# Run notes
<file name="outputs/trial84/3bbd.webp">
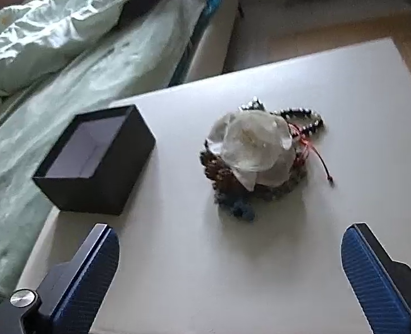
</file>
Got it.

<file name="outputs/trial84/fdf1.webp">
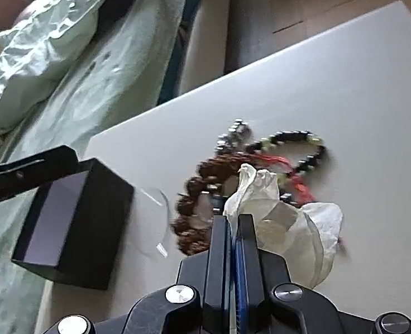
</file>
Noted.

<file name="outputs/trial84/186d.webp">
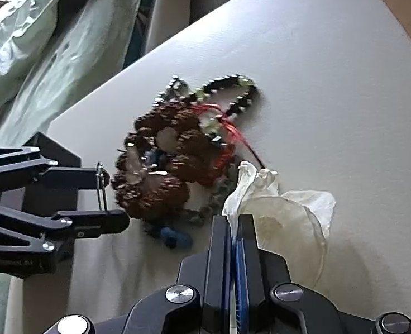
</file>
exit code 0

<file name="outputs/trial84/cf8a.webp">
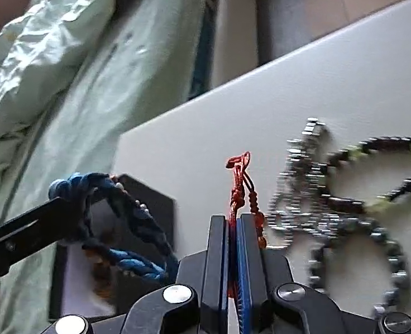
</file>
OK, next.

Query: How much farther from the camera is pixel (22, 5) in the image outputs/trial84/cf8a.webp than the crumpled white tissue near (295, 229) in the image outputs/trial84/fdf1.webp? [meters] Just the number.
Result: 1.634
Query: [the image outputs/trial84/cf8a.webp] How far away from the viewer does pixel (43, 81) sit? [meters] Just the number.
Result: 0.730
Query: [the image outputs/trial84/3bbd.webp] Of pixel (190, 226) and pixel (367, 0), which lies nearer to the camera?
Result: pixel (190, 226)
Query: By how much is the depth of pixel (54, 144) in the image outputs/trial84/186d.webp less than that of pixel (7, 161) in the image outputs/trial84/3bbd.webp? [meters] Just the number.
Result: 0.234
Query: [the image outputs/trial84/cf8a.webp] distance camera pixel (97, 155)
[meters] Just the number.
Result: 0.456
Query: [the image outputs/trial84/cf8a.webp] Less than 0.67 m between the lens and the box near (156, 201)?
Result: Yes.
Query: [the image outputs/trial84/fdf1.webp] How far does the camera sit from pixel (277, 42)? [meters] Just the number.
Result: 1.123
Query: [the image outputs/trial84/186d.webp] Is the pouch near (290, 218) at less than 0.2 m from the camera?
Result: Yes.
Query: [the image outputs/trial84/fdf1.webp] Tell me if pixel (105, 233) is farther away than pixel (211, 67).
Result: No.
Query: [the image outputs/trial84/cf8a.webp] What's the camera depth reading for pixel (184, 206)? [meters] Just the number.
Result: 0.293
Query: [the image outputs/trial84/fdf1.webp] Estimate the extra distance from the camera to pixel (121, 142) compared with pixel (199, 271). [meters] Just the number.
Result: 0.333
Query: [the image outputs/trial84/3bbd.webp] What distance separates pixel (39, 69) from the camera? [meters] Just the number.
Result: 0.834
